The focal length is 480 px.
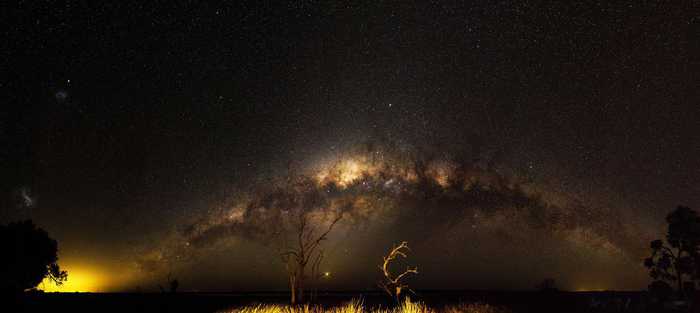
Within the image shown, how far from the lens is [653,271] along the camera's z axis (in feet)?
122

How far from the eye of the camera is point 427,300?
46.8 meters

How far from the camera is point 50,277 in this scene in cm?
3747

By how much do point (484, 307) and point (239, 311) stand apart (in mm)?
11535

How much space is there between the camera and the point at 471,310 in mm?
21047

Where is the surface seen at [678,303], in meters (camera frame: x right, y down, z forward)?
(18.31, 8.19, 26.83)

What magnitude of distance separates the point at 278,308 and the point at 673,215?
32.2 metres

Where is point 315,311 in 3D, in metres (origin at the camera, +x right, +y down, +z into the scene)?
(-1.23, 5.54, 17.20)

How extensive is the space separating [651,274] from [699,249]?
3.80 meters

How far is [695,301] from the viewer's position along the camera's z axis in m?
29.2

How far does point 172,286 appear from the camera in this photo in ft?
120

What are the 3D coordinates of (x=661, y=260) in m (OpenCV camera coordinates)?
(23.94, 7.99, 37.00)

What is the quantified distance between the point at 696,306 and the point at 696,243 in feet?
37.3

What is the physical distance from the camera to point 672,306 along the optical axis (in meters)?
26.4

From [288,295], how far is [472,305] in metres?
50.1

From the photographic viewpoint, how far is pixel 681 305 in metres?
26.4

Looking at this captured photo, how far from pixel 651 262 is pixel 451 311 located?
26.3 meters

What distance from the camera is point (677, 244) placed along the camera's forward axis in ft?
119
